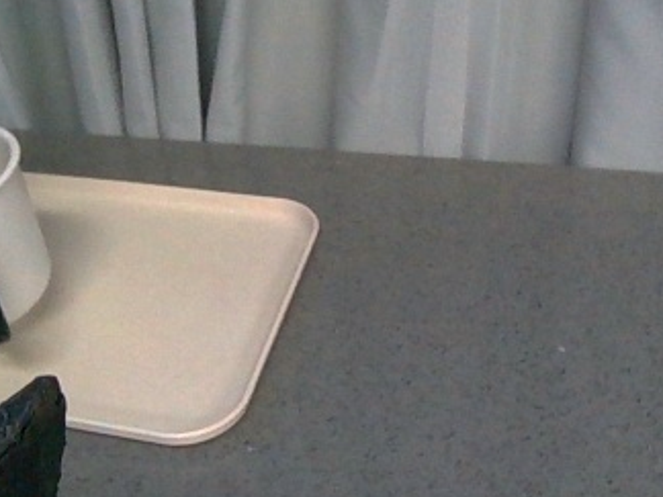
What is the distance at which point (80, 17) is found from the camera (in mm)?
646

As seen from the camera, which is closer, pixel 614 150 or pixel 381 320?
pixel 381 320

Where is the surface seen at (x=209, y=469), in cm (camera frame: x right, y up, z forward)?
(-5.9, -10.8, 40.2)

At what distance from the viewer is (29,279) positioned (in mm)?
470

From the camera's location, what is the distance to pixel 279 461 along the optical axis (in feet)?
1.33

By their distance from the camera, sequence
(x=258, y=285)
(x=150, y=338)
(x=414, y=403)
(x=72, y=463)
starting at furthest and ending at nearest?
(x=258, y=285) → (x=150, y=338) → (x=414, y=403) → (x=72, y=463)

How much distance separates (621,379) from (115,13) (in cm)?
46.3

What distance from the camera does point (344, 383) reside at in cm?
45.0

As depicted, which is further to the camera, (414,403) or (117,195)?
(117,195)

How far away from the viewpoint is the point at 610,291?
0.52 m

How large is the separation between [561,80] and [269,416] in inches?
14.21

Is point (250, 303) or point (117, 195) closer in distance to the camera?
point (250, 303)

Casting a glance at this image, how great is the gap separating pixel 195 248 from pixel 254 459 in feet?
0.65

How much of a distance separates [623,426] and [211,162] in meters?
0.39

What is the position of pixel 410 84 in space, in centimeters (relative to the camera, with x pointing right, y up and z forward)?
(6.0, 12.6, 62.2)

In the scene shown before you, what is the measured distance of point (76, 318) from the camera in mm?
500

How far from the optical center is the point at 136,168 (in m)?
0.67

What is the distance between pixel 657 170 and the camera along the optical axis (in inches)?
24.76

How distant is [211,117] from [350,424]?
35.0 cm

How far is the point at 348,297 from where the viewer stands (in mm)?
516

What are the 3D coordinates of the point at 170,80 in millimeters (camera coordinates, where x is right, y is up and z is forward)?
(-132, 139, 669)

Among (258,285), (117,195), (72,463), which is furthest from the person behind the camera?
(117,195)

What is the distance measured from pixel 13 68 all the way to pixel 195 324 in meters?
0.35
